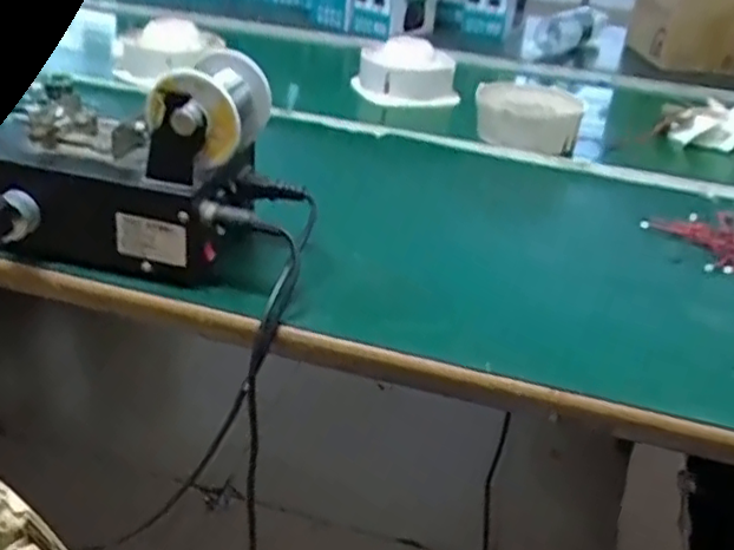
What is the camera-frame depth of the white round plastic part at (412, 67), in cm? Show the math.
Edges: (350, 80), (453, 79)
Actual span across the view ~ 13.7 cm
Span in pixels = sqrt((453 - 350)**2 + (80 - 79)**2) = 103 px
Focal length ~ 720 px
Depth = focal length * actual span / span in pixels = 720 * 13.7 / 103 = 95.8 cm
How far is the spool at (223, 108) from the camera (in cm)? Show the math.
Edges: (261, 69), (202, 164)
Actual span across the view ~ 7.6 cm
Span in pixels = sqrt((261 - 202)**2 + (164 - 69)**2) = 112 px
Depth = focal length * actual span / span in pixels = 720 * 7.6 / 112 = 48.9 cm
